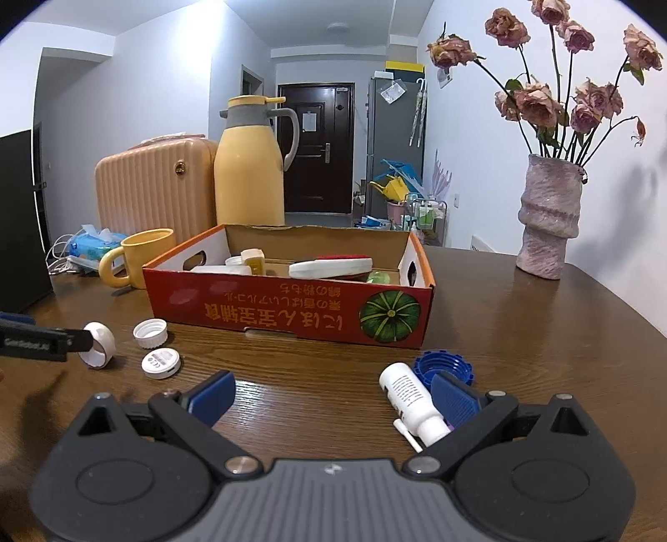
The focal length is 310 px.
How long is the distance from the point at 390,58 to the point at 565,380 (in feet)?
12.908

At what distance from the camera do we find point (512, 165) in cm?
100.9

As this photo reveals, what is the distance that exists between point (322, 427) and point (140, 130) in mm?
3326

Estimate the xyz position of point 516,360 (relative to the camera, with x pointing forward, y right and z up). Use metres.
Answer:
(0.288, 0.194, -0.063)

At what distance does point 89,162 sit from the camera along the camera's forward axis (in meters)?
2.411

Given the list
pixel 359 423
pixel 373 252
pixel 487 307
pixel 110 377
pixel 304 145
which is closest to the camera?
pixel 359 423

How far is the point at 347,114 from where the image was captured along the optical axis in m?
3.960

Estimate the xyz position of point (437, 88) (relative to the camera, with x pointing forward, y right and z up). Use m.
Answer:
(2.002, 0.839, 1.745)

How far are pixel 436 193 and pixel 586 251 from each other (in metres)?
1.789

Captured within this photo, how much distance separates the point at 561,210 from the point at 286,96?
15.338ft

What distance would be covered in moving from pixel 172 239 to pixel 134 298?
113 millimetres

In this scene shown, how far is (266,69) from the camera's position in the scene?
3396 millimetres

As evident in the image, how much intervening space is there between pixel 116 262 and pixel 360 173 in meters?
4.264

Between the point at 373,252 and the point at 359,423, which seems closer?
the point at 359,423

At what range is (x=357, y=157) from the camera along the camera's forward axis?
4.201 m

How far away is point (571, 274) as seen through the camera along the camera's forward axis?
548 mm

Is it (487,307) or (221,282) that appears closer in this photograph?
(221,282)

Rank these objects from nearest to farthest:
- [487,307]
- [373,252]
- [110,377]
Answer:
[110,377], [487,307], [373,252]

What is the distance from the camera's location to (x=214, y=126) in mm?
2399

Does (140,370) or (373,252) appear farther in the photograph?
(373,252)

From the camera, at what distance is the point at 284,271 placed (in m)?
0.496

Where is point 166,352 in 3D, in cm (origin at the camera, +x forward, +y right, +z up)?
(27.2, -16.6, -5.1)

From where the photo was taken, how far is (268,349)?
1.002 feet
